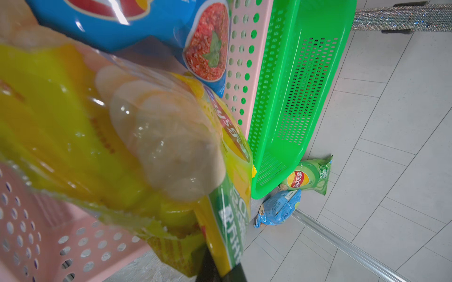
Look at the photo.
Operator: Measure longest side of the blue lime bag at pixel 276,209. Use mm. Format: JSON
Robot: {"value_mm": 239}
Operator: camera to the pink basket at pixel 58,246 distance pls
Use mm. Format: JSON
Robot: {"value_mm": 178}
